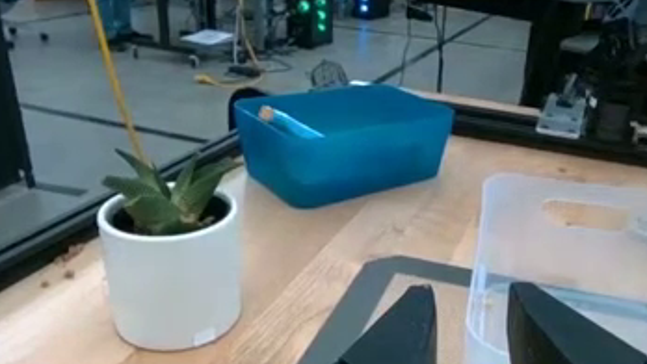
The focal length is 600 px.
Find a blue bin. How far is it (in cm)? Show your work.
Pixel: (346, 169)
Edge pixels: (245, 156), (446, 134)
Size in the image = √((446 − 245)² + (156 − 134)²) = 202 px
Real size ≈ 19.4 cm
Depth = focal length × real size / size in the image = 600 × 19.4 / 202 = 57.6 cm
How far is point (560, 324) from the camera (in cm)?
8.7
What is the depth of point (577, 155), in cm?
70.3
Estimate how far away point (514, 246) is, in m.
0.425
